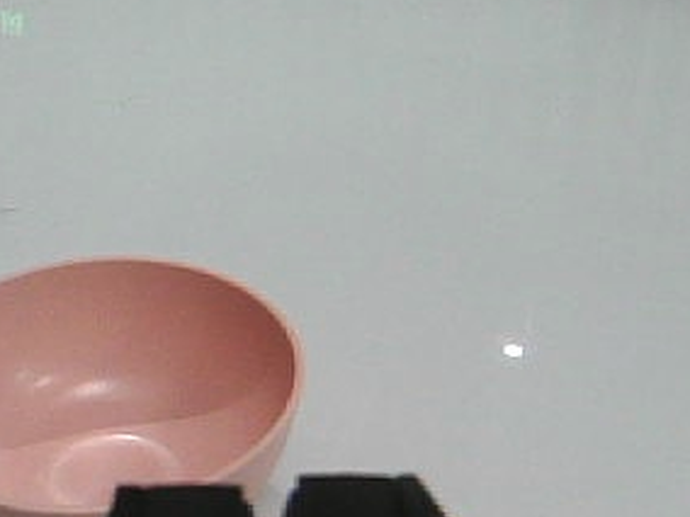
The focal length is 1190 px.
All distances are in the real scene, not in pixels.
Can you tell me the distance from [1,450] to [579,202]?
1.048 feet

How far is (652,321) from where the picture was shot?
52.1 cm

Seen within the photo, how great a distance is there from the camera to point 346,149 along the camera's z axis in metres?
0.647

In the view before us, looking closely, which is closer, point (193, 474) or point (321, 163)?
point (193, 474)

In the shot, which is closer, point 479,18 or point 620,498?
point 620,498

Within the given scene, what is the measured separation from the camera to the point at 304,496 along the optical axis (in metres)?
0.111

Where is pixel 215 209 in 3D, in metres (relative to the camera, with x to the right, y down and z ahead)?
(-0.064, -0.024, 0.587)

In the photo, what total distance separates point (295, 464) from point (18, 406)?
0.336 feet

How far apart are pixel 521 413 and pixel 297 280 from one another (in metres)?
0.124

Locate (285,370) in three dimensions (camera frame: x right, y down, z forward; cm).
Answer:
(-2.0, 3.7, 39.9)

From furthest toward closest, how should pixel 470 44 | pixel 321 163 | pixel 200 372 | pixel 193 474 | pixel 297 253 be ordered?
pixel 470 44
pixel 321 163
pixel 297 253
pixel 200 372
pixel 193 474

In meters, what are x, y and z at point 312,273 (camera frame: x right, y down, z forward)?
(-0.015, 0.007, 0.543)

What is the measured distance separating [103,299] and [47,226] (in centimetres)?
14.5

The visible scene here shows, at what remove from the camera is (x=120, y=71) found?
0.724m

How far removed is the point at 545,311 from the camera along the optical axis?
0.525 meters

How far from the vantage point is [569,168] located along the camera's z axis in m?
0.636

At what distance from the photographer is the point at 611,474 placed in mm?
439

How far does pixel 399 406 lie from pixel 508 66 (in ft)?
1.126

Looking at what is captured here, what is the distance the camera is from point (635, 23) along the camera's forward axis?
812 mm

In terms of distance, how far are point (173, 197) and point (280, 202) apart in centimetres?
5.4

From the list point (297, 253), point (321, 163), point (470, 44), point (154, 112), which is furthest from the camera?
point (470, 44)

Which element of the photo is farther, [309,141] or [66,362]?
[309,141]

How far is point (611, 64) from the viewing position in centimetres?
75.6
